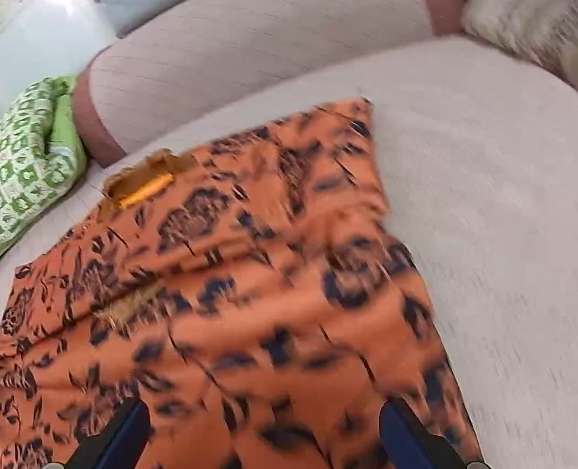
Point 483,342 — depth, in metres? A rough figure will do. 0.15 metres
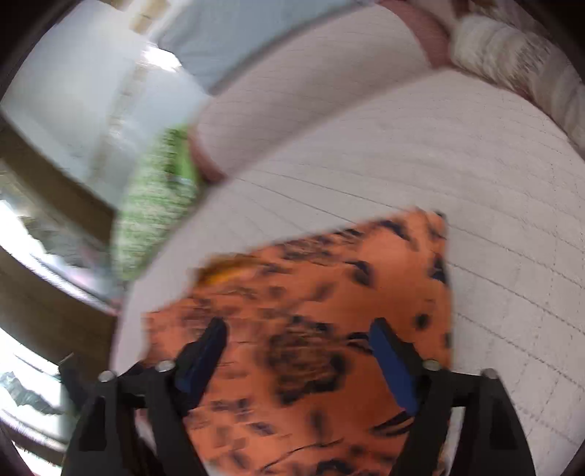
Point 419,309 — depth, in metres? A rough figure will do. 0.13 metres
